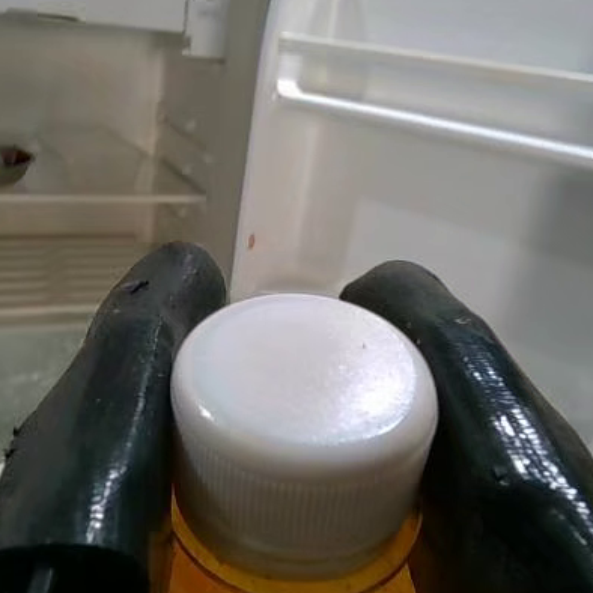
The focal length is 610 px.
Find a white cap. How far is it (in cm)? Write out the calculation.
Pixel: (306, 402)
Edges: (304, 295), (304, 577)
Apparent size = 577 - 295 = 282 px
True size ≈ 3.1 cm
Distance = focal length * true size / apparent size = 610 * 3.1 / 282 = 6.7 cm
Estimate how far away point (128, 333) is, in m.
0.07
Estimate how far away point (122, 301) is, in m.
0.07
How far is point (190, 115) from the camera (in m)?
0.82
